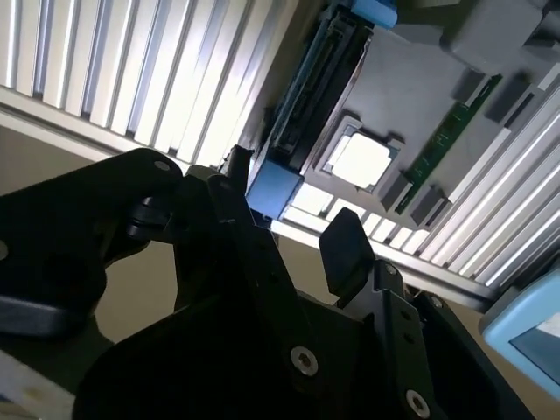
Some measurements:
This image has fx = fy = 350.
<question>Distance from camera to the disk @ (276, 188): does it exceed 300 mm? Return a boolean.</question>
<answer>False</answer>
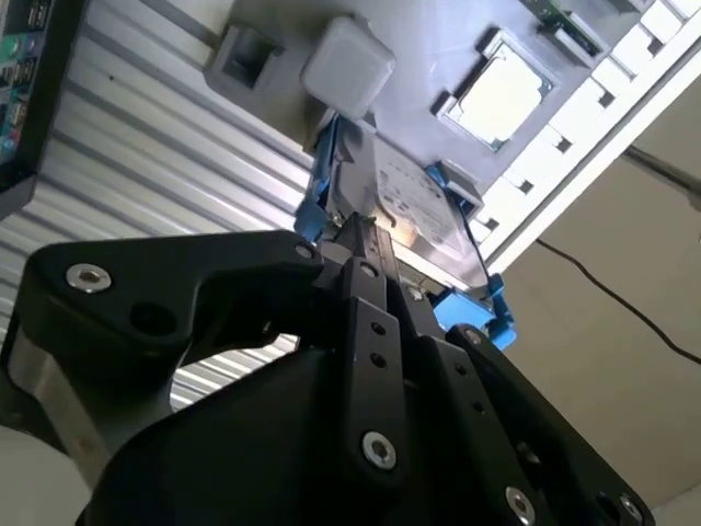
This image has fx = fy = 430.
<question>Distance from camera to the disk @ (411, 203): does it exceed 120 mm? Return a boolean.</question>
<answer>True</answer>
